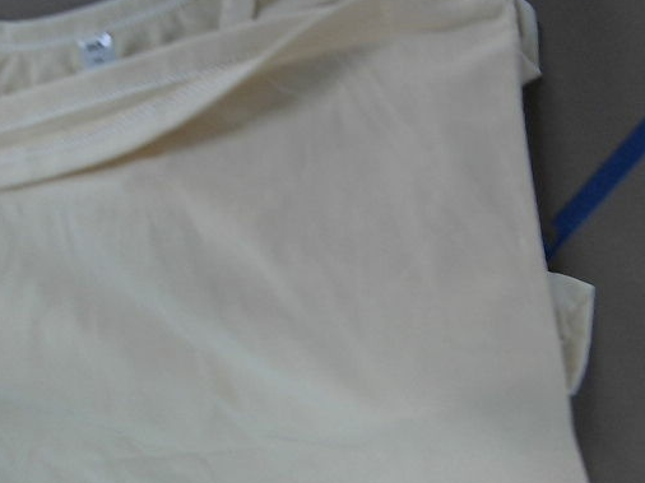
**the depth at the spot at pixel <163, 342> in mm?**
313 millimetres

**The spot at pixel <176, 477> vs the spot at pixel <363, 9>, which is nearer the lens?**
the spot at pixel <363, 9>

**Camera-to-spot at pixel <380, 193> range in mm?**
276 millimetres

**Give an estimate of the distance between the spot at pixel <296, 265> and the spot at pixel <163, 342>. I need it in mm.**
86 millimetres

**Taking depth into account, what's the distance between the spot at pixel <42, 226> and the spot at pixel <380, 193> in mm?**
187 millimetres

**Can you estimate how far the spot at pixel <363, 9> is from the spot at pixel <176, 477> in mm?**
256 millimetres

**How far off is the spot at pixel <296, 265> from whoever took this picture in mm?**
290 millimetres

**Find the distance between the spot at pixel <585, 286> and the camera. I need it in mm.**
257 millimetres

